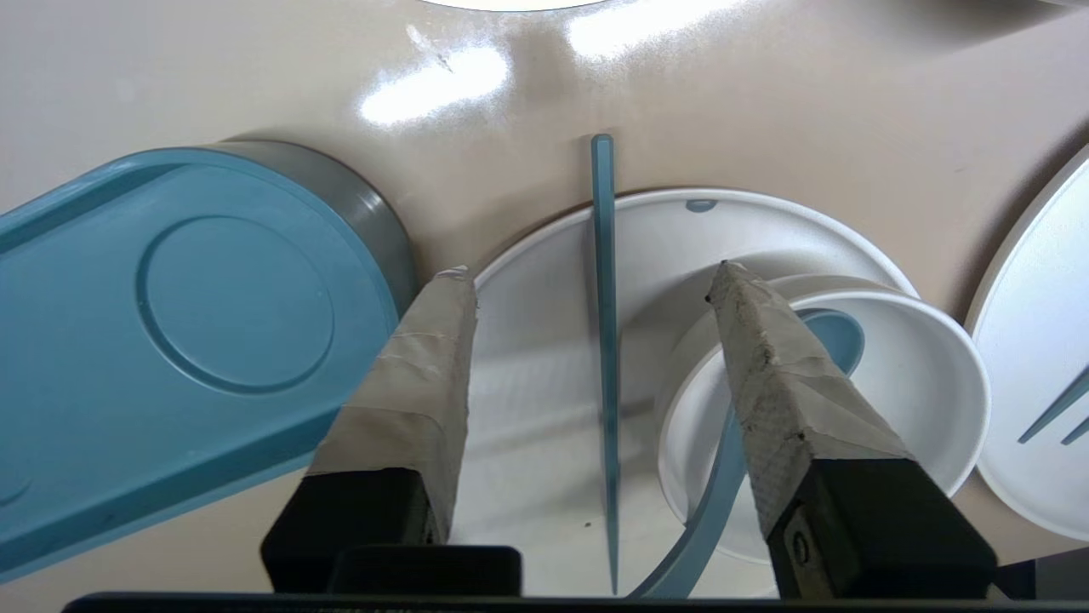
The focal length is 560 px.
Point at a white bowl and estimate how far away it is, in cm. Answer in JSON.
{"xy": [920, 375], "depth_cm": 20.6}
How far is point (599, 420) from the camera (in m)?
0.26
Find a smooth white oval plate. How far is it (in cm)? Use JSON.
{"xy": [1026, 326], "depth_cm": 24.3}
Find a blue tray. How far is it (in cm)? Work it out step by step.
Position in the image: (209, 277)
Edges: (108, 164), (235, 491)
Apparent size = √((235 - 108)² + (491 - 164)²) = 351 px
Actual size ≈ 12.3 cm
Distance from the camera = focal length · actual size / apparent size = 560 · 12.3 / 351 = 19.6 cm
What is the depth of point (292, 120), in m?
0.21
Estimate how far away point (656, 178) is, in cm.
22.3
